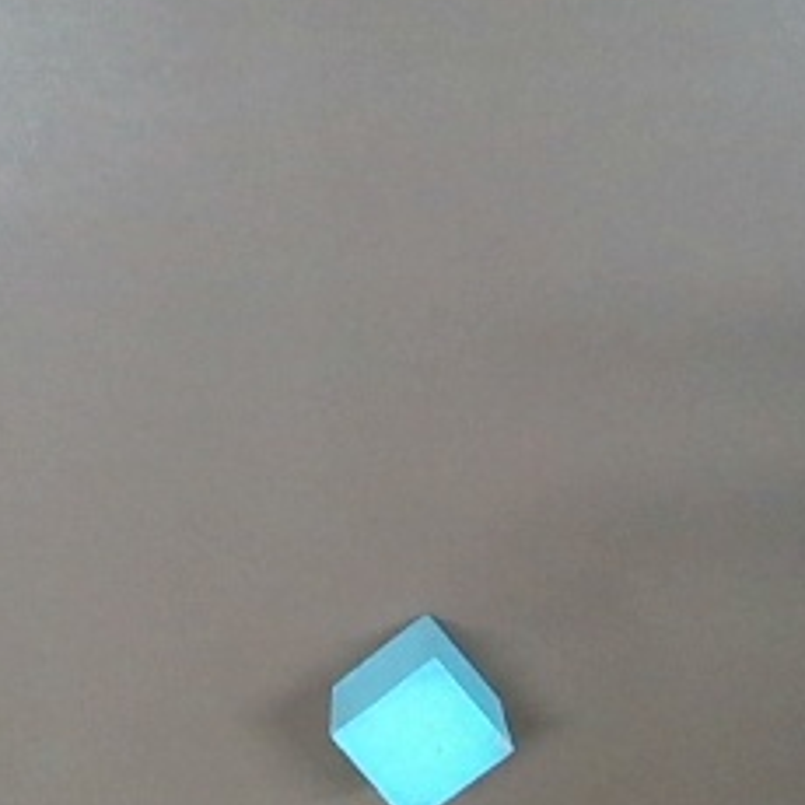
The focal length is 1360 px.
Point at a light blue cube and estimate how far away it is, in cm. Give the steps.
Pixel: (418, 715)
Edges: (367, 658), (471, 786)
Size in pixels = √((471 - 367)² + (786 - 658)²) = 165 px
Actual size ≈ 7.7 cm
Distance from the camera = focal length × actual size / size in pixels = 1360 × 7.7 / 165 = 63.5 cm
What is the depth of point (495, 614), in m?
0.667
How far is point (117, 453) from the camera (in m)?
0.658
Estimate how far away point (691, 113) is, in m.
0.619
